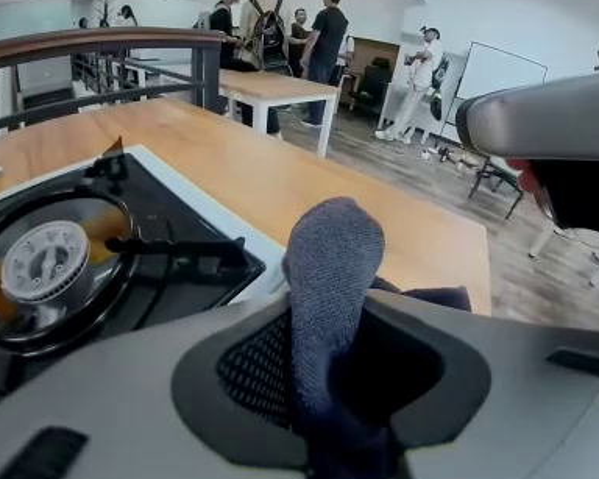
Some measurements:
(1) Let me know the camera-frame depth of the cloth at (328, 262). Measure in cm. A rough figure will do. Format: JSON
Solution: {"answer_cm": 10}
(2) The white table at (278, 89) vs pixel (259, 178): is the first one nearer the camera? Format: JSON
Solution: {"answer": false}
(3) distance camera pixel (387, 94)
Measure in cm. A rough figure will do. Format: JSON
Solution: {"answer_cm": 293}
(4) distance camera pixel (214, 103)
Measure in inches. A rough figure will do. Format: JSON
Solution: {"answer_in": 37}
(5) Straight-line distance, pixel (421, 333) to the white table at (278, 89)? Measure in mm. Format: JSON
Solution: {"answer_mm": 1294}
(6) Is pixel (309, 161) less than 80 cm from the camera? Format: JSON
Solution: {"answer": true}
